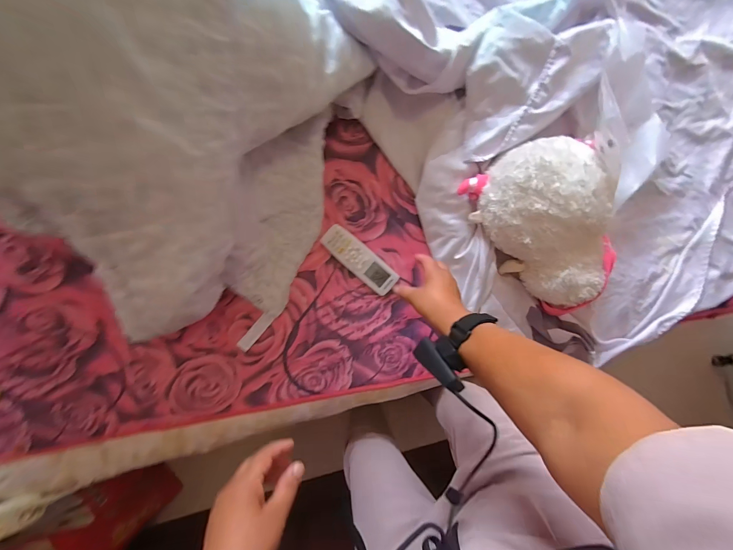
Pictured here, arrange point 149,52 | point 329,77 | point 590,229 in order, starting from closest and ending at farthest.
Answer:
point 149,52 → point 329,77 → point 590,229

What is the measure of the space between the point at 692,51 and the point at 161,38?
0.886 m

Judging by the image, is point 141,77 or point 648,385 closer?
point 141,77

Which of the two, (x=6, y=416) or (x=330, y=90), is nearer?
(x=330, y=90)

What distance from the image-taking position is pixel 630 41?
49.6 cm

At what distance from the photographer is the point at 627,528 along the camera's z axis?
16.6cm

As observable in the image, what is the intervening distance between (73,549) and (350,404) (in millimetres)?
673

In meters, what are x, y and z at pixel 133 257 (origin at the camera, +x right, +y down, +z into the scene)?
(-0.285, -0.021, 0.397)

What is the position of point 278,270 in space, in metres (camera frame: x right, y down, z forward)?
(-0.164, -0.009, 0.606)

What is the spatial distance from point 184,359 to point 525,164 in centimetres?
69.1

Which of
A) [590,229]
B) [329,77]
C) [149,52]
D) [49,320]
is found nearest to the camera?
[149,52]

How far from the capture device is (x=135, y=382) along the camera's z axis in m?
0.596

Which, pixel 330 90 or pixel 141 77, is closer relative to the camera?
pixel 141 77

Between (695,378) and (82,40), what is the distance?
191.1 centimetres

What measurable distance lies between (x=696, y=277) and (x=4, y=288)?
1.319 metres

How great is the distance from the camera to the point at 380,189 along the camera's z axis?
24.05 inches

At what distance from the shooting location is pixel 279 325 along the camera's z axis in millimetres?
623

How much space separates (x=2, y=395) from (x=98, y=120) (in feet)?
1.983

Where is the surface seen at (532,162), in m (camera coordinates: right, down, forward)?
(0.255, -0.172, 0.499)

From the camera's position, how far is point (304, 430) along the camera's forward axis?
1.074 meters

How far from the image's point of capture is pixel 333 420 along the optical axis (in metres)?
1.106

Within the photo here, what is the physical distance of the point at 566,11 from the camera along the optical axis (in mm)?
552

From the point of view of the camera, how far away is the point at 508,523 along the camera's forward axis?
37.7 cm
